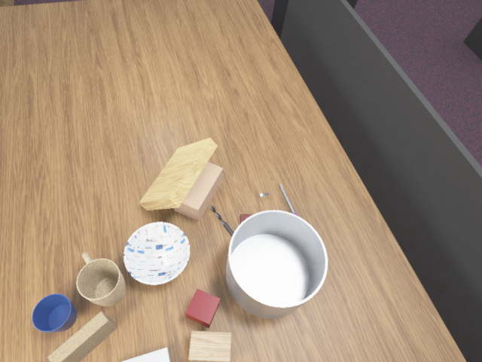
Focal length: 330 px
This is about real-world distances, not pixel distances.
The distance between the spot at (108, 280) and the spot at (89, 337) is 5 inches.
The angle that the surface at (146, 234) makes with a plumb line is 34 degrees.
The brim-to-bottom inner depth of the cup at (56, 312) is 2 inches.
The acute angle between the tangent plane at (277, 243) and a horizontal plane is 0 degrees.
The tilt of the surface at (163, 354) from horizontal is 0 degrees.
